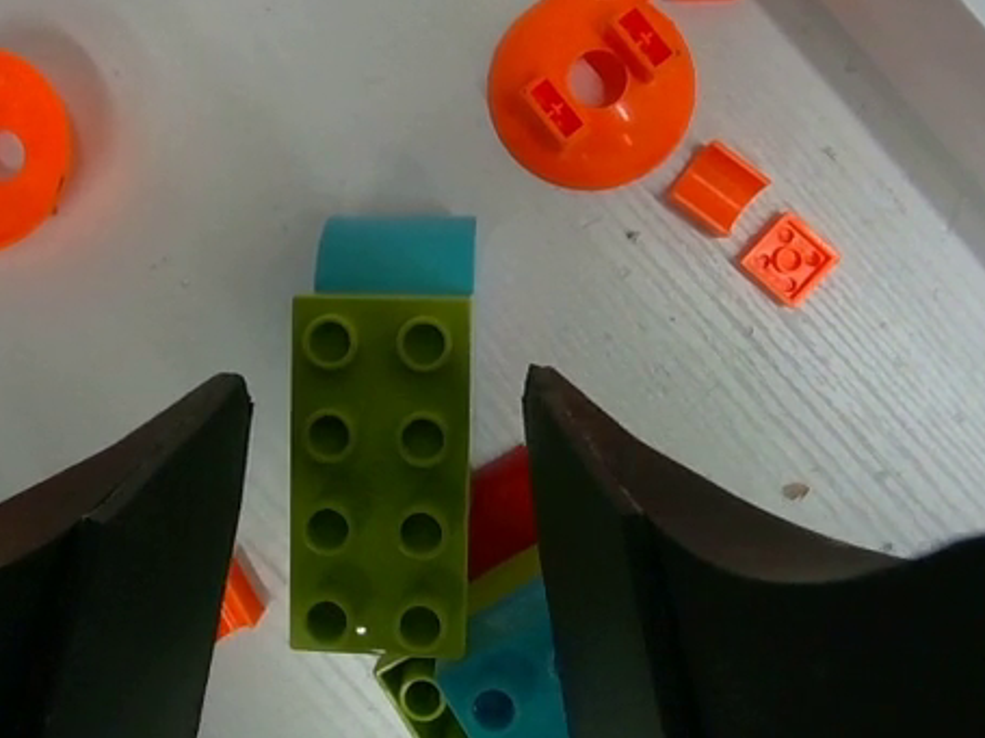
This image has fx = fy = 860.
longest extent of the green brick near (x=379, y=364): 6.1 centimetres
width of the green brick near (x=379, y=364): 3.0 centimetres
